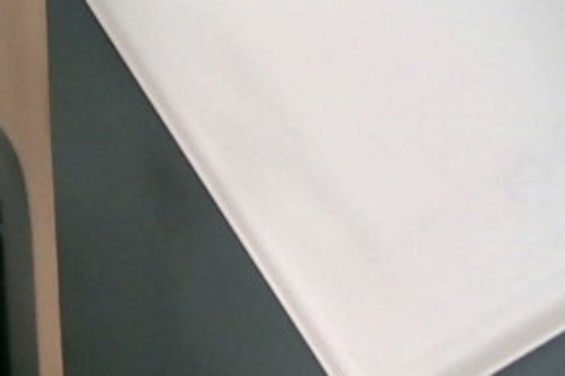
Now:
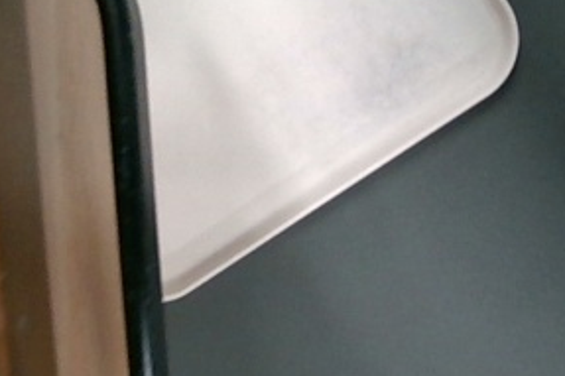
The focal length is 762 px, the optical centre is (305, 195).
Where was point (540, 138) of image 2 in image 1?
out of view
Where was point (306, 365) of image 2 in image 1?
out of view
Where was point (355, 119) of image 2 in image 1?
out of view
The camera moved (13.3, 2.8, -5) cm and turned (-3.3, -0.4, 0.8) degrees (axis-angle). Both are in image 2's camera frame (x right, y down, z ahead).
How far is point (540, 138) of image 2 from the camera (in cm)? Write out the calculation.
Match in image 1: out of view, so can't triangulate
Depth: about 41.6 cm
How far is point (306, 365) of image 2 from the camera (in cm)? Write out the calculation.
Match in image 1: out of view, so can't triangulate
Depth: about 44.5 cm
